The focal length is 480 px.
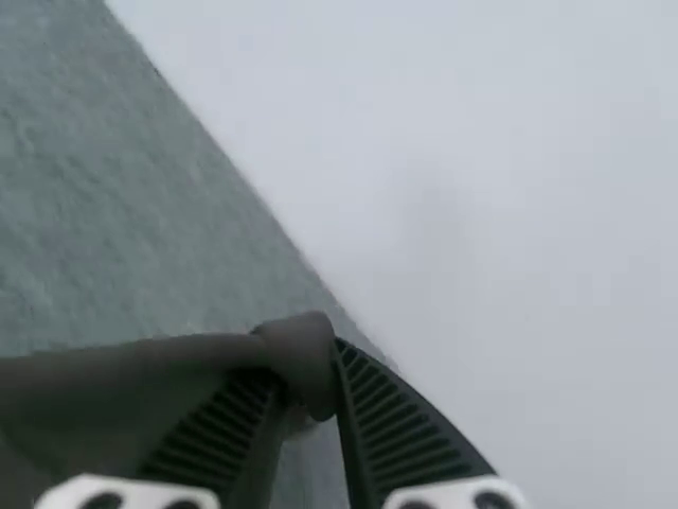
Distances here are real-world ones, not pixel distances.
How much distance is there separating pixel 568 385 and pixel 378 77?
26.5 cm

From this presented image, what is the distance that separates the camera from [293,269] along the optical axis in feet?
1.216

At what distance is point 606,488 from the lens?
39.5 cm

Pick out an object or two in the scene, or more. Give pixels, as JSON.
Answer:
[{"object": "olive shirt", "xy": [128, 393]}]

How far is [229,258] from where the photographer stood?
13.18 inches

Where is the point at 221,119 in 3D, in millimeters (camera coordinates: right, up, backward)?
(-96, 102, -361)

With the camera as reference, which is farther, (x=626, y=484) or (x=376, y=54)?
(x=626, y=484)

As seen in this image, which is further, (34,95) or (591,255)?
(591,255)

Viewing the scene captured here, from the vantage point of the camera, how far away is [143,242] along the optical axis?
0.296 meters

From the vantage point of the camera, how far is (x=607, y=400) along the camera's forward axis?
1.168ft

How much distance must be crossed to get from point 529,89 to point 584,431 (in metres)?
0.266

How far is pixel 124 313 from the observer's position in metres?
0.275

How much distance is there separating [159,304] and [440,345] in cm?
22.5

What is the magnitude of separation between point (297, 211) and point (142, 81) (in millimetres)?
142

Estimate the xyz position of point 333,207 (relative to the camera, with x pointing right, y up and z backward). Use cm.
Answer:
(-1.3, 3.7, -37.4)

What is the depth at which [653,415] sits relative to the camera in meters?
0.349

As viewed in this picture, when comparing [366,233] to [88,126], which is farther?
[366,233]

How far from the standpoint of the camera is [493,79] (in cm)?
28.5
